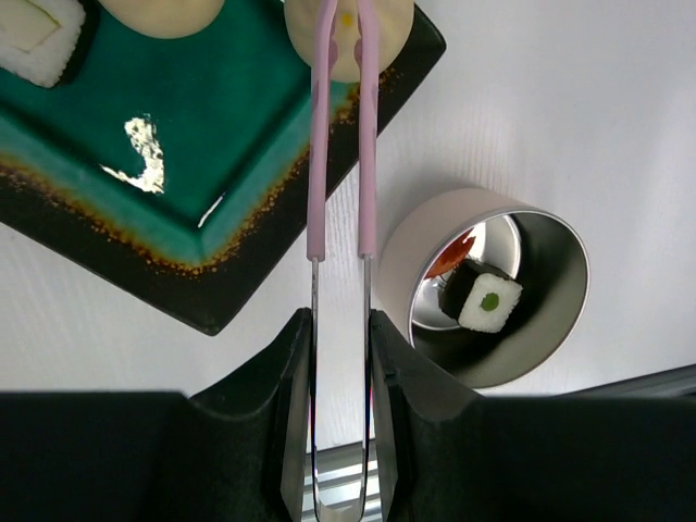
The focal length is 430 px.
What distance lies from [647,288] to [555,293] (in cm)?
14.0

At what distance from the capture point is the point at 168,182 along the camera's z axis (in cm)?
22.6

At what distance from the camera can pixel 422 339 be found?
0.298 metres

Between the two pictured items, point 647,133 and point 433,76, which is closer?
point 433,76

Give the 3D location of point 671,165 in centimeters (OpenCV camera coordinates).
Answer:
(24.0, -7.4, 31.2)

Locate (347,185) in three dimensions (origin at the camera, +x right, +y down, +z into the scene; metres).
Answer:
(-0.001, -0.049, 0.260)

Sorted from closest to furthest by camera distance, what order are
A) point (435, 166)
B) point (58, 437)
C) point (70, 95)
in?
point (58, 437), point (70, 95), point (435, 166)

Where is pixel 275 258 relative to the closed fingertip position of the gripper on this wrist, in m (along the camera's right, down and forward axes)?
(-0.040, -0.023, 0.091)

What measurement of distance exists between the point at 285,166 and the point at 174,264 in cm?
8.2

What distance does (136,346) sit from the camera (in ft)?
0.876

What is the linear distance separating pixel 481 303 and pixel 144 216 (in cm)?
21.3

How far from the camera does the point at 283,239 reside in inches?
9.41

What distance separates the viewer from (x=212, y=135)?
0.223m

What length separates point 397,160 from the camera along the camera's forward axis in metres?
0.262

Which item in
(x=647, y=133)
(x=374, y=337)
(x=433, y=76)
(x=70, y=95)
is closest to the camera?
(x=374, y=337)

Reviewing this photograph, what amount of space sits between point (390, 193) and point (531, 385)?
221 millimetres

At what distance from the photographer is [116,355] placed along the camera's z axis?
0.266 m

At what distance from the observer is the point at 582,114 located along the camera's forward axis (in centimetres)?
27.9

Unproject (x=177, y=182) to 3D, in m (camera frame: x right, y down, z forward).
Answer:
(-0.093, -0.045, 0.228)

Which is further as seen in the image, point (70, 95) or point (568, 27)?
point (568, 27)

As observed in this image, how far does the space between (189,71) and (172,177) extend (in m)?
0.055

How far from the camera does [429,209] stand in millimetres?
258

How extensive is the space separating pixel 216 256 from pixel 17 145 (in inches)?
4.16

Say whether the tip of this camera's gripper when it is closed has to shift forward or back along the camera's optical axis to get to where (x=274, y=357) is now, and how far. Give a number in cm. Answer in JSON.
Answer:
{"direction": "back", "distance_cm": 5.1}

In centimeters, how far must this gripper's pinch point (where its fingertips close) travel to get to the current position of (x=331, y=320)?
14.6

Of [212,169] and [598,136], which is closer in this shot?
[212,169]

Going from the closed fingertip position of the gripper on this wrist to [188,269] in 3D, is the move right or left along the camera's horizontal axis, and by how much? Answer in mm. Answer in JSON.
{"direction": "left", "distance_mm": 89}
